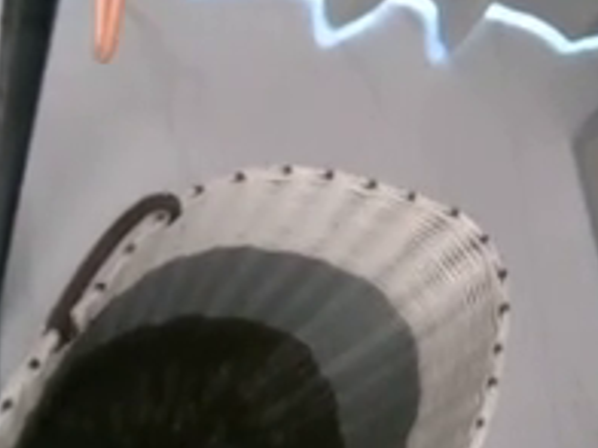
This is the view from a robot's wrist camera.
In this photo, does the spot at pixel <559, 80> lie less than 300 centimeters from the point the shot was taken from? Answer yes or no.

Yes

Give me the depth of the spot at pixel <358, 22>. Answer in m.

Approximately 1.544 meters

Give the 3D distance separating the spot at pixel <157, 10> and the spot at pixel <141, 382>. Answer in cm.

Approximately 57.1 centimeters

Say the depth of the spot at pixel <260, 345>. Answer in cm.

Approximately 111.5 centimeters

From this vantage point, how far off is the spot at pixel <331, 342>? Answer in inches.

Approximately 42.4 inches

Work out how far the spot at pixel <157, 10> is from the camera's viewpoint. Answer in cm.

Approximately 142.8 centimeters

